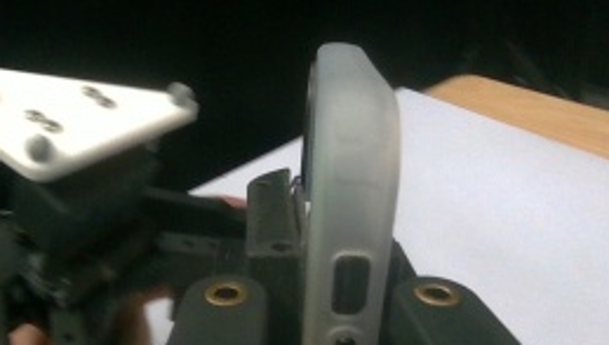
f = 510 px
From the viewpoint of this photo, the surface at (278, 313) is 0.08 m away.
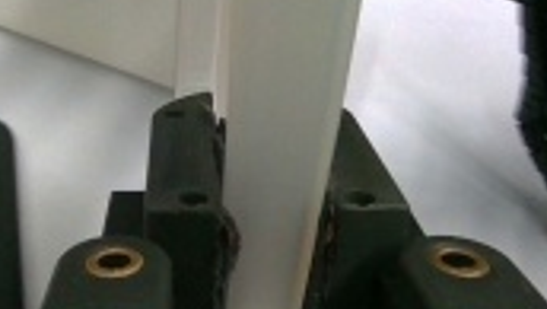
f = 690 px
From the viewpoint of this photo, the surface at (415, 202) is 0.32 m away.
